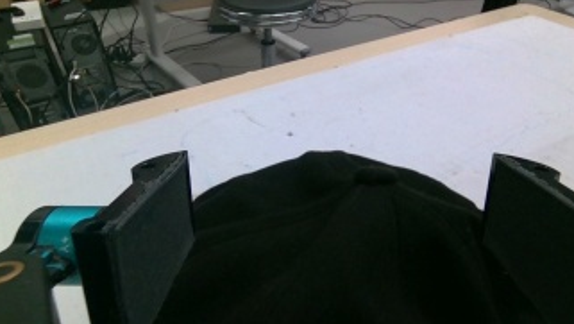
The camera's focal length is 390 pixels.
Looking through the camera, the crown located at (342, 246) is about 5.0 inches away.
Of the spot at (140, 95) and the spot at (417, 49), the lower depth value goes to the spot at (417, 49).
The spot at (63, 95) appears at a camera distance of 52.5 inches.
